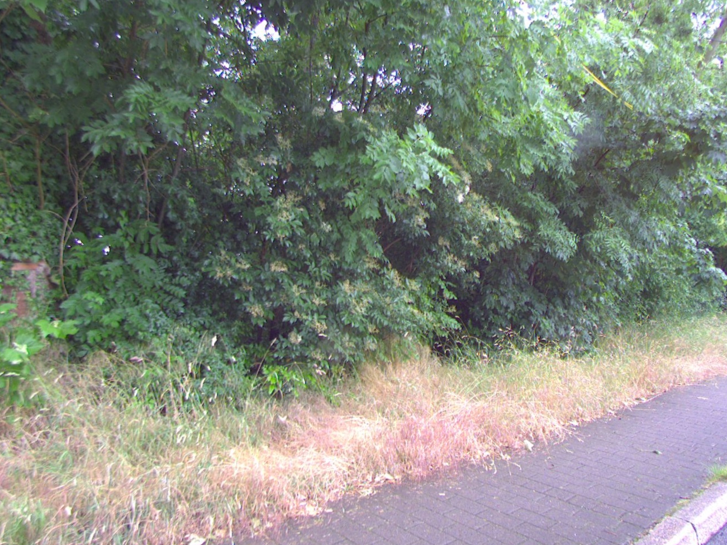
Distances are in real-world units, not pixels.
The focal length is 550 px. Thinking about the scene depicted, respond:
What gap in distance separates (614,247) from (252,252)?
14.5 feet

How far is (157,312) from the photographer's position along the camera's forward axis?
14.6 ft

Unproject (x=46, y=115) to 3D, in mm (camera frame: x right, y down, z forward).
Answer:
(-2088, -993, 3628)

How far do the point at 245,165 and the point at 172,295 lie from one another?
1195 mm

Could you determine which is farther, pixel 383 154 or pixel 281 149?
pixel 281 149

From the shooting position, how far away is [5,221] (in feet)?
12.8

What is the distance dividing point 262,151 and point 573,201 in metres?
4.75

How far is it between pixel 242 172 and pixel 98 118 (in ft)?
3.33

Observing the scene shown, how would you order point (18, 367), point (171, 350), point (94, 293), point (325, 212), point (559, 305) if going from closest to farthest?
point (18, 367) < point (94, 293) < point (171, 350) < point (325, 212) < point (559, 305)

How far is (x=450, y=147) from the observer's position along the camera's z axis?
3.46 meters

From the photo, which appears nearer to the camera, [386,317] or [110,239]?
[110,239]

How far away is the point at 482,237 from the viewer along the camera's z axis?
6.27 meters

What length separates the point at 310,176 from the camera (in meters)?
4.83

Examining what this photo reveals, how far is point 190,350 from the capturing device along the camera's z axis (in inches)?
172

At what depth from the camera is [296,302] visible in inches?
178

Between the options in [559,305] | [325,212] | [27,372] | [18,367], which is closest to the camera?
[18,367]

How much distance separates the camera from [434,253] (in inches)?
245

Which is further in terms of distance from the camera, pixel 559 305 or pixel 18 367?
pixel 559 305

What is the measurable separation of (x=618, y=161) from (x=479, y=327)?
3.12m

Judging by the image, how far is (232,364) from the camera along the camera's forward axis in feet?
17.6

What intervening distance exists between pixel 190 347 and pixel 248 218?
44.9 inches

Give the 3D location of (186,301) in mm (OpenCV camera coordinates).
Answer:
(-1576, 253, 4903)

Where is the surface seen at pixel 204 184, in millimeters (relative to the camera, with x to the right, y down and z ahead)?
(-1342, -714, 4675)
